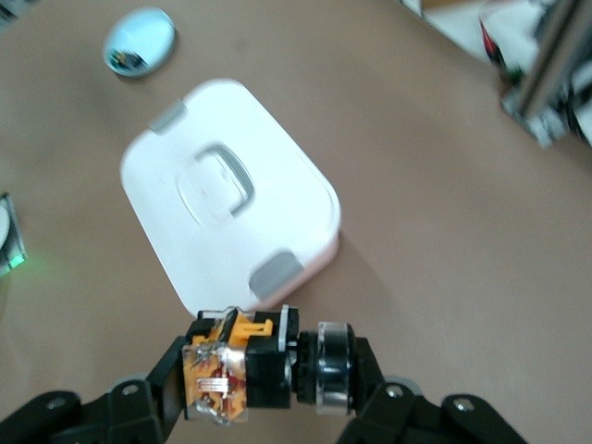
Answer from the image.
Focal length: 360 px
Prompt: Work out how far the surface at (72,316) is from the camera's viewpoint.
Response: The distance from the camera to the surface at (72,316) is 0.671 m.

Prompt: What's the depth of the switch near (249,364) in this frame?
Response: In this image, the depth of the switch near (249,364) is roughly 0.131 m.

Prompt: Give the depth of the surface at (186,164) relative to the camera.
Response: The distance between the camera and the surface at (186,164) comes out to 0.537 m.

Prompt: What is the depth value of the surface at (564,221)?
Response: The camera sees the surface at (564,221) at a depth of 0.491 m.

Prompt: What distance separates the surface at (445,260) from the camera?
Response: The surface at (445,260) has a depth from the camera of 0.519 m.

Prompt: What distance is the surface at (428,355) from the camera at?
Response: Relative to the camera, the surface at (428,355) sits at a depth of 0.489 m.

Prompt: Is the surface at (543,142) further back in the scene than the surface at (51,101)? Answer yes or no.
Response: no

